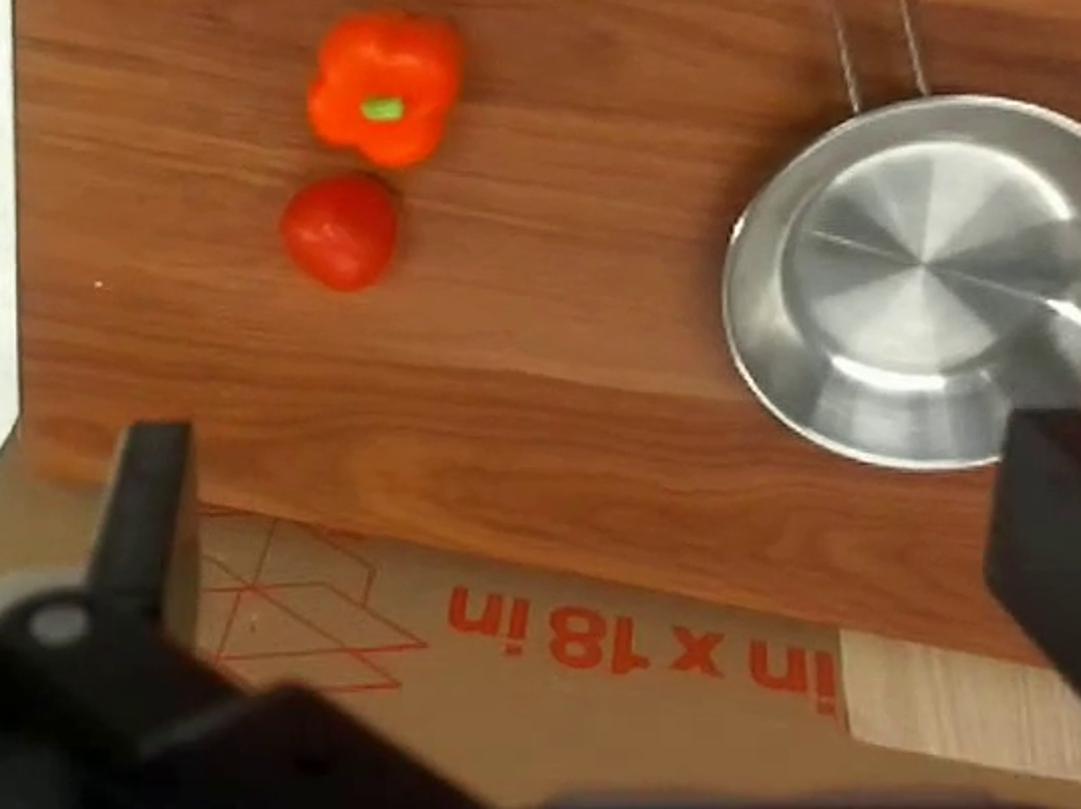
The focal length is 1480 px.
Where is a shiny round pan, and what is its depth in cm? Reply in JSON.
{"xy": [933, 270], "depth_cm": 50.3}
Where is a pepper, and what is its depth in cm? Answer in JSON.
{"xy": [387, 81], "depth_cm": 45.6}
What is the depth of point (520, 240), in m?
0.539
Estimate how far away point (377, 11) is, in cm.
51.2
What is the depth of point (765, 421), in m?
0.546
